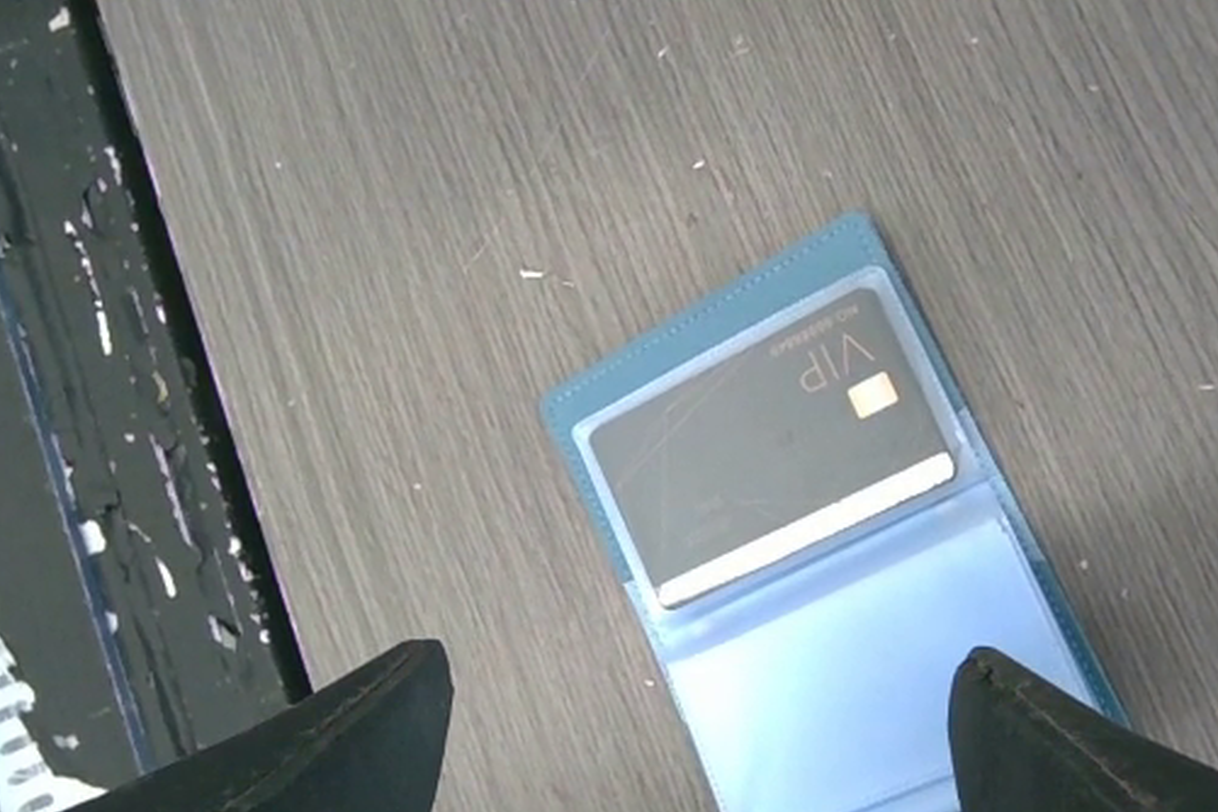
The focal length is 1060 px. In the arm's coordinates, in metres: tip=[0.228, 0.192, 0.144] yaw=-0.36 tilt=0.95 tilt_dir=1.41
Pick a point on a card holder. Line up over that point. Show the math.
Card holder: pixel (805, 516)
Spot straight below the gripper: (826, 634)
Error right in the image ≈ -0.005 m
Error up in the image ≈ 0.030 m
Image right, in the arm's axes = (cos(yaw), sin(yaw)) = (cos(-0.36), sin(-0.36)) = (0.936, -0.352)
Image up, in the arm's axes = (-sin(yaw), cos(yaw)) = (0.352, 0.936)
Move = error right * image right + error up * image up = -0.005 * (0.936, -0.352) + 0.030 * (0.352, 0.936) = (0.006, 0.030) m
Goal = tip + move = (0.228, 0.192) + (0.006, 0.030) = (0.234, 0.222) m
Distance to move = sqrt(0.006^2 + 0.030^2) = 0.031 m
Lined up to begin with (within 0.02 m)? 0.031 >= 0.02, so no
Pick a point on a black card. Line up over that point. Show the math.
Black card: pixel (786, 443)
Spot straight below the gripper: (826, 634)
Error right in the image ≈ -0.010 m
Error up in the image ≈ 0.050 m
Image right, in the arm's axes = (cos(yaw), sin(yaw)) = (cos(-0.36), sin(-0.36)) = (0.936, -0.352)
Image up, in the arm's axes = (-sin(yaw), cos(yaw)) = (0.352, 0.936)
Move = error right * image right + error up * image up = -0.010 * (0.936, -0.352) + 0.050 * (0.352, 0.936) = (0.008, 0.050) m
Goal = tip + move = (0.228, 0.192) + (0.008, 0.050) = (0.236, 0.242) m
Distance to move = sqrt(0.008^2 + 0.050^2) = 0.051 m
Lined up to begin with (within 0.02 m)? 0.051 >= 0.02, so no
